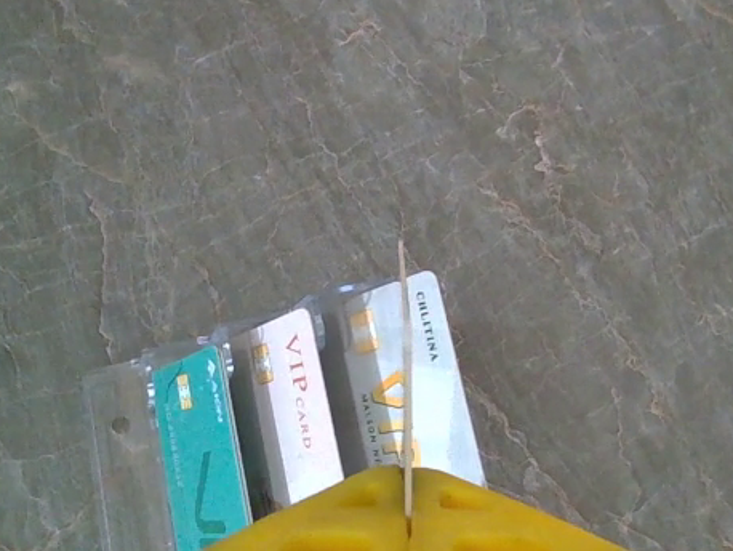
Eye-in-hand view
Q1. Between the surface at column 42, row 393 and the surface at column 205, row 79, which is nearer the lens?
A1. the surface at column 42, row 393

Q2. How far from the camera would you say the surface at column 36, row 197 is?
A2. 25.6 centimeters

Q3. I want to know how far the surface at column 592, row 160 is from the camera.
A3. 30.4 centimeters

